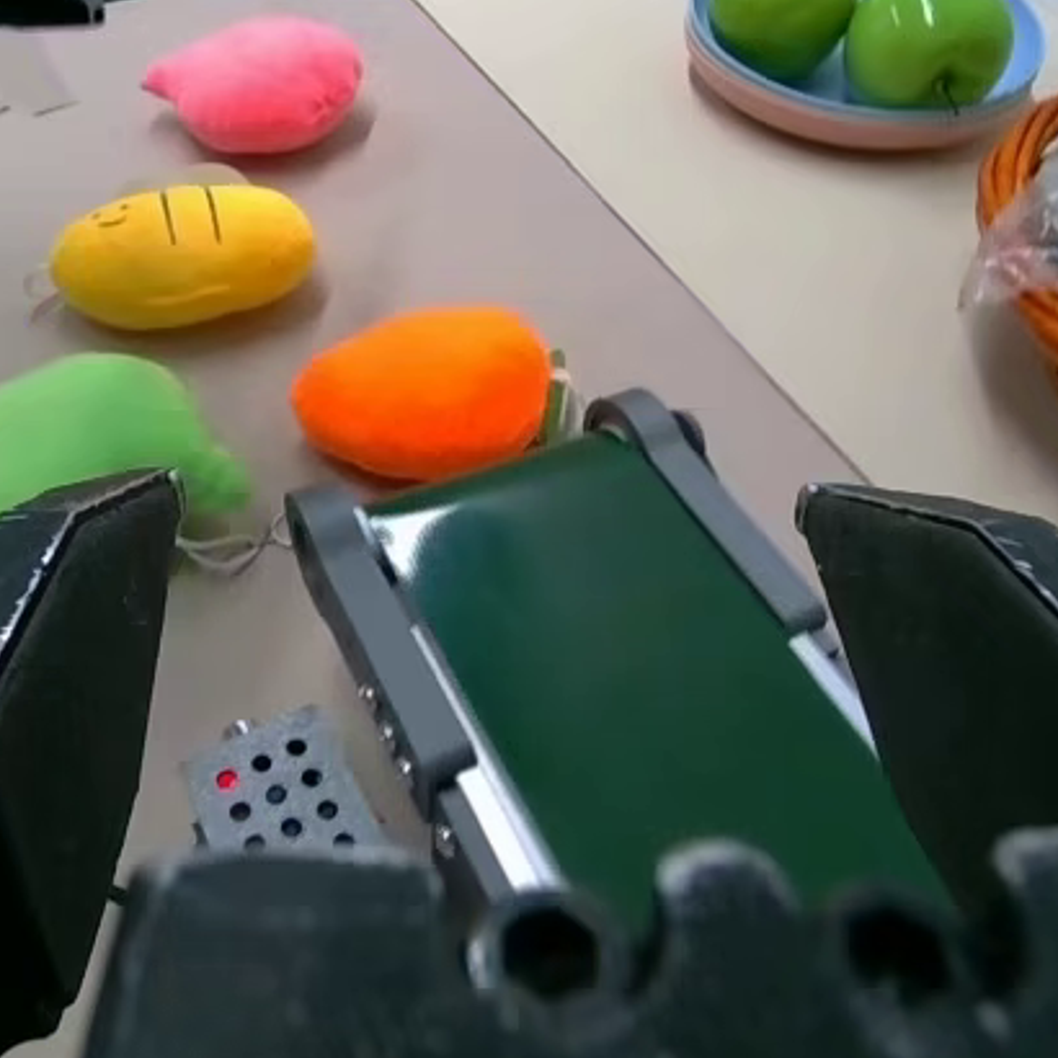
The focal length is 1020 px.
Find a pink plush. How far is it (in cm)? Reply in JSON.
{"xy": [256, 83], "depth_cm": 48.1}
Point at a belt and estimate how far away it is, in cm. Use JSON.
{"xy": [641, 661], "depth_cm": 23.8}
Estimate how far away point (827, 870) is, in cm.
20.3
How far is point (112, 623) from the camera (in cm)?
8.0
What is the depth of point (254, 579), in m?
0.33
